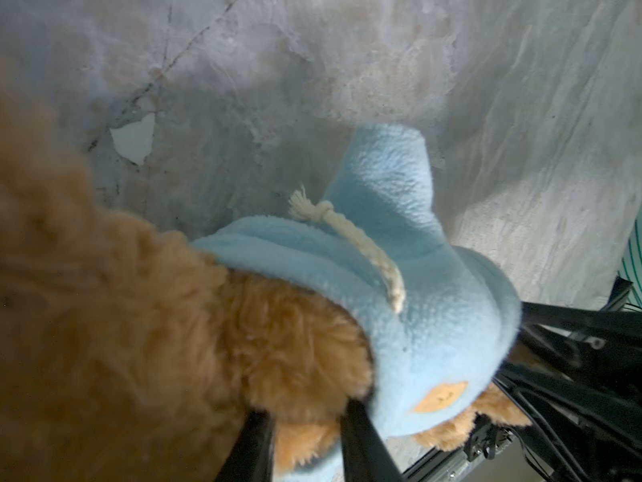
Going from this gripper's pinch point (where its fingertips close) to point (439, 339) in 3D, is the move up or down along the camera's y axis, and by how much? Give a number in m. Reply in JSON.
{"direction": "up", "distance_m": 0.025}

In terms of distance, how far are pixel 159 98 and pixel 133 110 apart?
1.1cm

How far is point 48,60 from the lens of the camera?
0.306 ft

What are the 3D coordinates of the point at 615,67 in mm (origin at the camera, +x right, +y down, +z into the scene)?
(268, -147, 264)

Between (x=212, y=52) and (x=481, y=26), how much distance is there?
168 mm

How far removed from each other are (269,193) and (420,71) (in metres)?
0.115

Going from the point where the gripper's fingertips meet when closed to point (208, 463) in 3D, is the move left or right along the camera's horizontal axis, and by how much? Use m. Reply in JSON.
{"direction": "left", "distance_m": 0.026}

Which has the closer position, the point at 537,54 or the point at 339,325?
the point at 339,325

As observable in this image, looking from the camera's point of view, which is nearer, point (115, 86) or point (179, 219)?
point (115, 86)

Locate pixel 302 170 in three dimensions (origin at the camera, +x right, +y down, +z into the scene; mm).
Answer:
(-11, -36, 151)

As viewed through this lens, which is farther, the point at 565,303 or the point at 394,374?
the point at 565,303

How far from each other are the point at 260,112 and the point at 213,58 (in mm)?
28

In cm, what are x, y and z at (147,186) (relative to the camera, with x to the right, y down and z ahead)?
(-7.9, -2.3, 11.9)

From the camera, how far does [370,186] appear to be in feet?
0.322

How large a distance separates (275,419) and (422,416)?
0.186ft

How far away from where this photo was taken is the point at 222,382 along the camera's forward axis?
7.6 centimetres

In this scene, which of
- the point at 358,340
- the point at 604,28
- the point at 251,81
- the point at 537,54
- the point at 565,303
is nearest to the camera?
the point at 358,340

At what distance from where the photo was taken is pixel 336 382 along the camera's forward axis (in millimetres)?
74

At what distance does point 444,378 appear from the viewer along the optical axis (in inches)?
3.60

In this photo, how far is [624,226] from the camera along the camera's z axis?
1.310 feet

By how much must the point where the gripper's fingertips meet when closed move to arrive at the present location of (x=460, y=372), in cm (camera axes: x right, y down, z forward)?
(5.4, -1.1, 0.2)

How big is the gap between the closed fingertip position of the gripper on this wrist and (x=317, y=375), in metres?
0.026

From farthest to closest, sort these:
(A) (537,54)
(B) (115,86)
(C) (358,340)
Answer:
1. (A) (537,54)
2. (B) (115,86)
3. (C) (358,340)

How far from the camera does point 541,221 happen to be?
0.953ft

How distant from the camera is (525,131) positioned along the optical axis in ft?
0.760

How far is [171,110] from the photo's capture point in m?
0.115

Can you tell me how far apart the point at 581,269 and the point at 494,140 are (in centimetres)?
28.8
